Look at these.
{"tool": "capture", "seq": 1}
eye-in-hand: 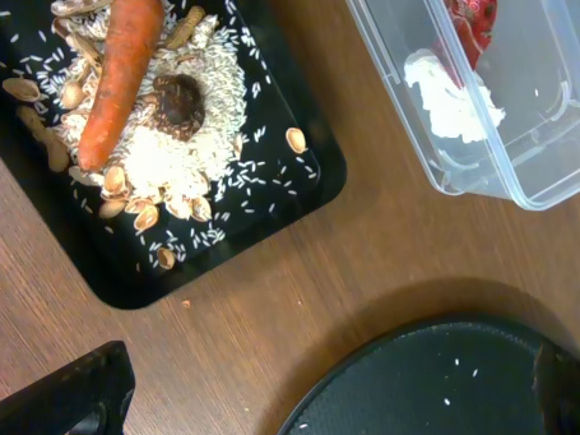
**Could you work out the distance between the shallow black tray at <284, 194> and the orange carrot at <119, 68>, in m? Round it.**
Close to 0.14 m.

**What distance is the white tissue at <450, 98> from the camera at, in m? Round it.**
That's 0.32 m.

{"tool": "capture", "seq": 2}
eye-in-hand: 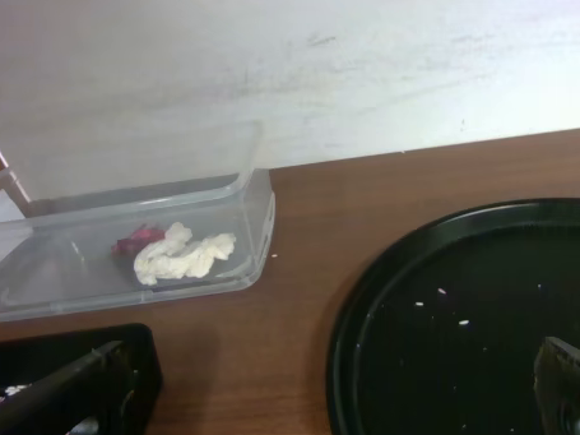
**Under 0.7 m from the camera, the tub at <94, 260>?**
yes

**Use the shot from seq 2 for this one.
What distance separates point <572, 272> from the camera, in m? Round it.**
It's roughly 0.32 m from the lens.

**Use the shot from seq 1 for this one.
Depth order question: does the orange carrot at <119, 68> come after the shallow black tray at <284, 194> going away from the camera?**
no

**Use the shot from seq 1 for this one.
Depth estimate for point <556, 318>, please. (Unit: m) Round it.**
Point <556, 318> sits about 0.38 m away.

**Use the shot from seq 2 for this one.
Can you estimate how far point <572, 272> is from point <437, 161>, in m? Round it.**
roughly 0.26 m

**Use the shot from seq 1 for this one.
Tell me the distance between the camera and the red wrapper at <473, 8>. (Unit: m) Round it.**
It's about 0.31 m away.

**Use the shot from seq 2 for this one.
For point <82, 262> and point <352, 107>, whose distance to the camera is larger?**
Point <352, 107>, it's more distant.

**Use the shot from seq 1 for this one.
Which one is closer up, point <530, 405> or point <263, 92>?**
Point <263, 92>, by the look of it.

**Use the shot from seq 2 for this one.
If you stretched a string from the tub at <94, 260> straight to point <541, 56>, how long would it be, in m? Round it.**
Looks like 0.58 m.

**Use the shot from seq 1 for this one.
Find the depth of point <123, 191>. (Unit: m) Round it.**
The depth is 0.30 m.

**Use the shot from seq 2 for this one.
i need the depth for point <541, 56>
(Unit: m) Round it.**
Depth: 0.51 m.

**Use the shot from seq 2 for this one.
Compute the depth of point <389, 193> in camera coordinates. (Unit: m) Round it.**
Somewhere near 0.50 m.

